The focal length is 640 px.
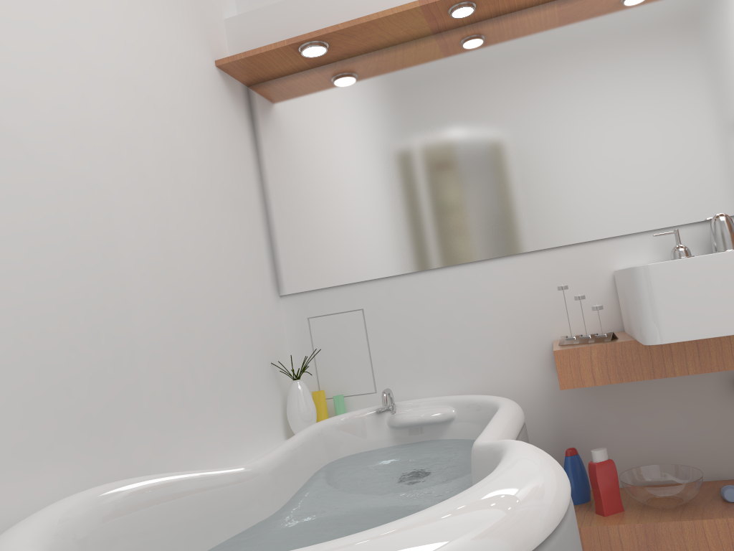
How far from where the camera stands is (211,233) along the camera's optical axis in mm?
2157

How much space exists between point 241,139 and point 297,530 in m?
1.56

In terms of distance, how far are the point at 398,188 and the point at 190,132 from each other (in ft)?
2.63

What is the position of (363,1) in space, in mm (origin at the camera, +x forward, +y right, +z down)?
(2383, -12, -1025)

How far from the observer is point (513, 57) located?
2.35 meters

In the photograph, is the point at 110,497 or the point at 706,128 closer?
the point at 110,497

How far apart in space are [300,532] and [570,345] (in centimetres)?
105

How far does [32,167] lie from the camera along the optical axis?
144 centimetres

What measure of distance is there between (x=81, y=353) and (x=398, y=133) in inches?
57.5

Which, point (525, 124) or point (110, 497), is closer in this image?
point (110, 497)

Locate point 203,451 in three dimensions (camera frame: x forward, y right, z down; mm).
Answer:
(1889, -487, 523)

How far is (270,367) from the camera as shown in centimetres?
241

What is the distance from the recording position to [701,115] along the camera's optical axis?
2.17 metres

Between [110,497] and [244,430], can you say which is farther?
[244,430]

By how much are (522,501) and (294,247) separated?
186 centimetres

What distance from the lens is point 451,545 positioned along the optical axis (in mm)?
741

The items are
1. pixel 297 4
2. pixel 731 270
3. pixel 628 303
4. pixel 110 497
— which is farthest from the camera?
pixel 297 4

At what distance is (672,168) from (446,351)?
1.03 meters

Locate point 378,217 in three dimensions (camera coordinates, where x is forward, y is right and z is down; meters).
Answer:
(2.49, 0.04, -0.23)

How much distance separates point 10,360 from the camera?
1.29m

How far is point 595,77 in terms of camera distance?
2.27 meters

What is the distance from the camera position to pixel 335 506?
1.67 meters

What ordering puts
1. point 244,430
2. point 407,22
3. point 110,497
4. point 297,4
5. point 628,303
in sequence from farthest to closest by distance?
point 297,4, point 407,22, point 244,430, point 628,303, point 110,497
